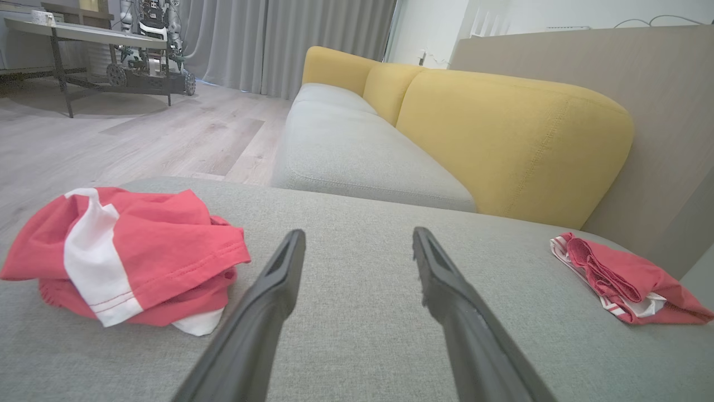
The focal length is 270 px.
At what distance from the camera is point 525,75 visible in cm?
114.9

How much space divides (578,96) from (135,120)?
7.152 ft

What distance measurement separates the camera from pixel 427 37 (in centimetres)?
218.3

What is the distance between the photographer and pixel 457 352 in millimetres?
67

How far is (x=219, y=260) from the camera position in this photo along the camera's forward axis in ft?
0.702

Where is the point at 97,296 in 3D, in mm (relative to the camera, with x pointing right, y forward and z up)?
(-179, 180, -57)

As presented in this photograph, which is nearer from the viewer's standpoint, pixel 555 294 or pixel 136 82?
pixel 555 294

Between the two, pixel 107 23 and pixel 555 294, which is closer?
pixel 555 294

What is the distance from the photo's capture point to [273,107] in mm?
2926

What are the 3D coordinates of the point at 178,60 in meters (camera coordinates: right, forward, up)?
(-1.627, 2.411, 1.389)

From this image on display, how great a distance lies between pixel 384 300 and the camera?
0.924 feet

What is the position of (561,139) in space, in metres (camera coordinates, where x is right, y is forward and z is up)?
(0.498, 0.651, 0.179)

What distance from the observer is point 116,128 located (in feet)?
4.851

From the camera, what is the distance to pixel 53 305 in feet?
0.639

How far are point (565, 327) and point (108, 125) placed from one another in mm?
2135

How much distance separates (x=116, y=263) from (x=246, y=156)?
1.485m

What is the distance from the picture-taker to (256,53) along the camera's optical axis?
3286 millimetres

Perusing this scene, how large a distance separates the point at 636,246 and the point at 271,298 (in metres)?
0.963

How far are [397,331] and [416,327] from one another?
2.1 centimetres

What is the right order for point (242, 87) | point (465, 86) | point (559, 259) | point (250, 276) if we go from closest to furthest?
point (250, 276), point (559, 259), point (465, 86), point (242, 87)

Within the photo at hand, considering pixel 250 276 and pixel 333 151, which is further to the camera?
pixel 333 151

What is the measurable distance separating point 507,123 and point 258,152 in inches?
53.31

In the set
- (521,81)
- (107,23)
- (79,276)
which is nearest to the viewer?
(79,276)
